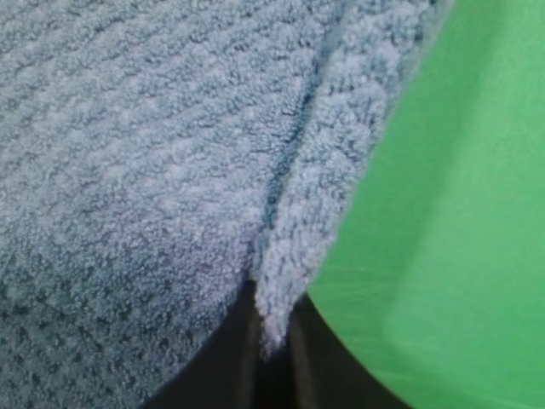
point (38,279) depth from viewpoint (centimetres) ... 12.5
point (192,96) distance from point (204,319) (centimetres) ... 6.4
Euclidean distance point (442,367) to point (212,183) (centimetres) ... 8.9
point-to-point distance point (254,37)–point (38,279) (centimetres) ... 9.4
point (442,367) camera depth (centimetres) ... 13.0
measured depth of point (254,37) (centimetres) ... 11.9
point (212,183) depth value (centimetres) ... 12.1
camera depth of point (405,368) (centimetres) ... 13.0
